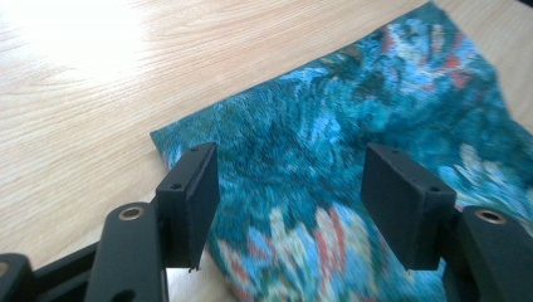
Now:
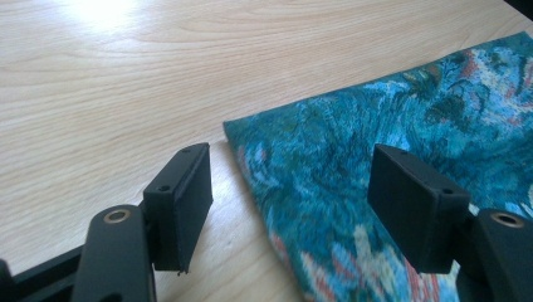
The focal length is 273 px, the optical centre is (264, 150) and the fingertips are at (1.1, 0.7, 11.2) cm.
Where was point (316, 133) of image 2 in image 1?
[232, 129]
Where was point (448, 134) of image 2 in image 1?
[373, 109]
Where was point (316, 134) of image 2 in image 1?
[231, 130]
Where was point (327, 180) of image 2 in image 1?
[252, 171]
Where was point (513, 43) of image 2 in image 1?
[421, 13]
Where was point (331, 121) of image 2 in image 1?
[246, 116]
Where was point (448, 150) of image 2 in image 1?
[373, 125]
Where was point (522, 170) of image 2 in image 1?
[449, 133]
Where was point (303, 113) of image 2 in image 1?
[219, 113]
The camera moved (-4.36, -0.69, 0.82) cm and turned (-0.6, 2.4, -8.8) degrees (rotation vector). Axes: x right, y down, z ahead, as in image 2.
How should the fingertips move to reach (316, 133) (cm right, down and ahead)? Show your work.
In image 1: (232, 129)
Lens distortion: small
Without the rotation = (232, 129) rotated by (0.6, -2.4, 8.8) degrees = (224, 120)
Parallax in x = 224 - 316 = -92 px
Pixels from centre = 224 - 264 = -40 px
Depth = (focal length * move right - pixels from centre * move ahead) / parallax = (273 * (-4.36) - (-40) * 0.82) / (-92) = (-1190.28 - (-32.8)) / (-92) = -1157.48 / (-92) = 12.6 cm
Right of the camera = (x - centre x) * depth / focal length = (316 - 264) * 12.6 / 273 = 2.4 cm
Down from the camera = (y - centre y) * depth / focal length = (133 - 150) * 12.6 / 273 = -0.8 cm
Offset = (right, down, depth) - fingertips = (2.4, -0.8, 12.6) - (1.1, 0.7, 11.2) = (1.3, -1.5, 1.4) cm
If I closed now, would that point be between the fingertips? no
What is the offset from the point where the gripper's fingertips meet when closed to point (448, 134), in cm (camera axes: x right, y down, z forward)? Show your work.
In image 1: (373, 109)
Lens distortion: small
Without the rotation = (373, 109) rotated by (0.6, -2.4, 8.8) degrees = (365, 123)
Parallax in x = 365 - 448 = -83 px
Pixels from centre = 365 - 264 = 101 px
Depth = (focal length * move right - pixels from centre * move ahead) / parallax = (273 * (-4.36) - 101 * 0.82) / (-83) = (-1190.28 - 82.82) / (-83) = -1273.1 / (-83) = 15.3 cm
Right of the camera = (x - centre x) * depth / focal length = (448 - 264) * 15.3 / 273 = 10.3 cm
Down from the camera = (y - centre y) * depth / focal length = (134 - 150) * 15.3 / 273 = -0.9 cm
Offset = (right, down, depth) - fingertips = (10.3, -0.9, 15.3) - (1.1, 0.7, 11.2) = (9.2, -1.6, 4.1) cm
If I closed now, would that point be between the fingertips? no
